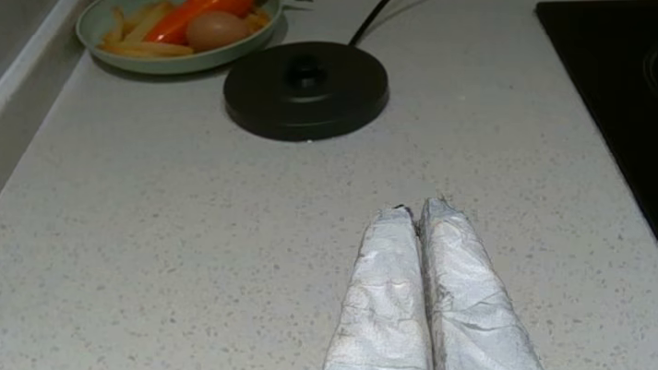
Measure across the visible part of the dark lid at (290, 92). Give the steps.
Real size: about 13.4 cm
Opposite edges: (225, 98), (387, 84)
Size in the image = sqrt((387 - 225)^2 + (98 - 84)^2) = 163 px
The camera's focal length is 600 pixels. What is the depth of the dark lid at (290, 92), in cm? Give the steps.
Depth = focal length * real size / size in the image = 600 * 13.4 / 163 = 49.3 cm
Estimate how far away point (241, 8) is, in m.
0.575
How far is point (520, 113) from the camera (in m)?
0.490
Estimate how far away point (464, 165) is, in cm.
44.2
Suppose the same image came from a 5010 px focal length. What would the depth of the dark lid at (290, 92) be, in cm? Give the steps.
Depth = focal length * real size / size in the image = 5010 * 13.4 / 163 = 411.9 cm
